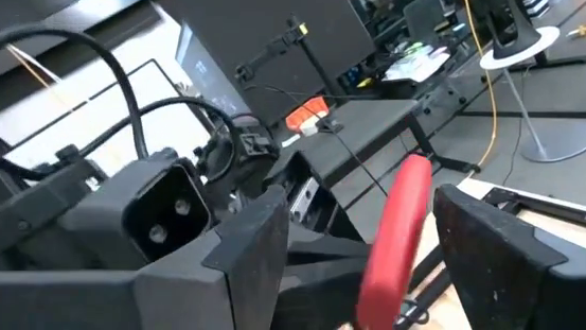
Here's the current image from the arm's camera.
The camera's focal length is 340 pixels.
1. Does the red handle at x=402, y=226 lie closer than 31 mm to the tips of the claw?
yes
